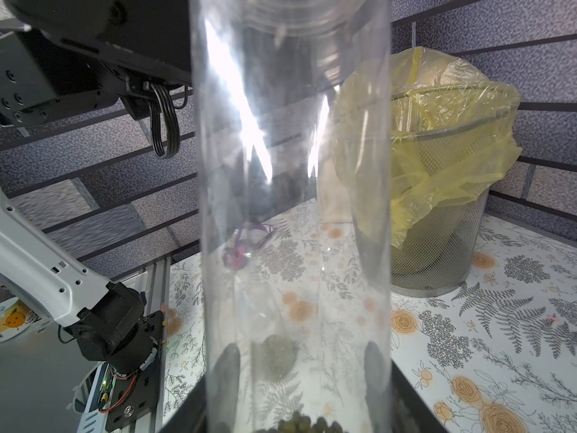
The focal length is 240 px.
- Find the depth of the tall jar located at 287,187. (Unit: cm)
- 6.0 cm.
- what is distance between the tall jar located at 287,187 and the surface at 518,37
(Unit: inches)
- 23.9 in.
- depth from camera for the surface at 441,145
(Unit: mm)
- 256 mm.
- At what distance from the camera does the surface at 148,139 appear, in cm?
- 59.5 cm.
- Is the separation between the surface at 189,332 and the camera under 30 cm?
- No.
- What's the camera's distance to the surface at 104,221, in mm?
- 628 mm.
